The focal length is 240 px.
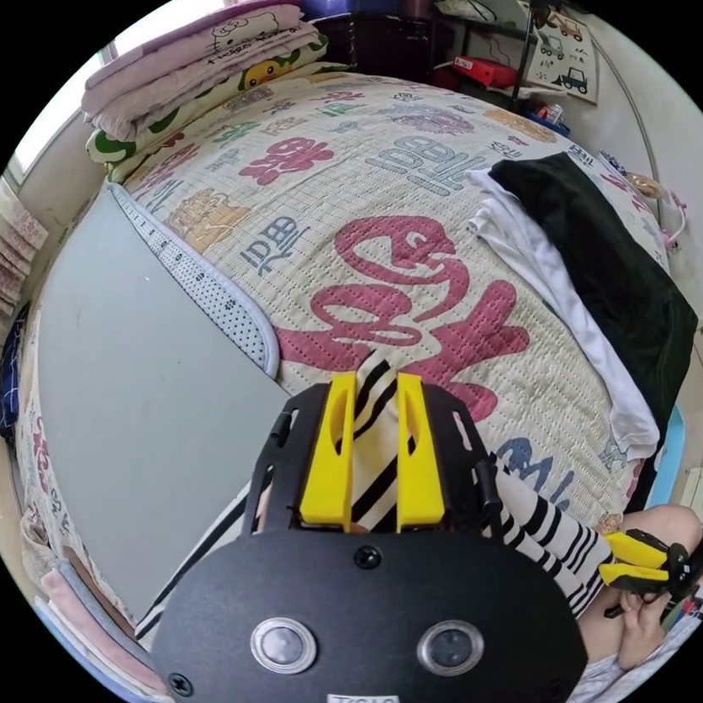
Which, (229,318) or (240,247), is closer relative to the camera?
(229,318)

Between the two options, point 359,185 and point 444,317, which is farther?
point 359,185

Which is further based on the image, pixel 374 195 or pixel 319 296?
pixel 374 195

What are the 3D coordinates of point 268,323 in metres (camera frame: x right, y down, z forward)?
(-0.080, -0.028, 0.221)

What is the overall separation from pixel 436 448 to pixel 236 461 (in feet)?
0.574

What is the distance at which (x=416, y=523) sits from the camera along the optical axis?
55 mm

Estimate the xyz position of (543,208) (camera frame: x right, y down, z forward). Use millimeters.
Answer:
(198, -159, 172)

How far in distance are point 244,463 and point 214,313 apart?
151mm

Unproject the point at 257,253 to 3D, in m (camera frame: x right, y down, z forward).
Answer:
(-0.112, -0.117, 0.259)

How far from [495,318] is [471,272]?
0.056 m

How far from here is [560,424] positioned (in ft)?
0.564

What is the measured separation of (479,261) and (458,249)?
0.028m

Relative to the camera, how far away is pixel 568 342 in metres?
0.192

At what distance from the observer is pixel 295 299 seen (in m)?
0.231

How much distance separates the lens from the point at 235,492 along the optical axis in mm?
168

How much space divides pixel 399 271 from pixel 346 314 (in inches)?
2.88

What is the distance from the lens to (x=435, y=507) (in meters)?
0.057

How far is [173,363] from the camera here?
0.212 meters

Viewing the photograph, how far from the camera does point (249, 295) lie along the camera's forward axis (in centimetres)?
23.8

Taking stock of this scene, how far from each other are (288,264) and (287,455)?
220mm

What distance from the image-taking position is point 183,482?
17.4cm
